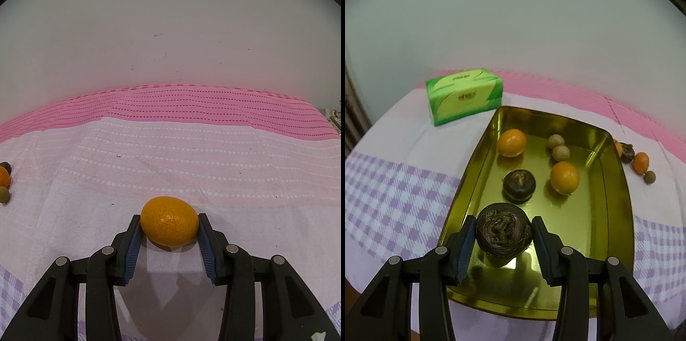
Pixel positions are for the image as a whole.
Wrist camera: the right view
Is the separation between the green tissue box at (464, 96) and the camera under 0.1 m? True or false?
false
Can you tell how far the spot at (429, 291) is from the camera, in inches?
Its depth is about 1.7 in.
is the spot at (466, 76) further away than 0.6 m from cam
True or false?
false
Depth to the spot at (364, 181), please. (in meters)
Maybe 0.171 m.
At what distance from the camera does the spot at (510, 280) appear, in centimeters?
That's 13.1 cm.
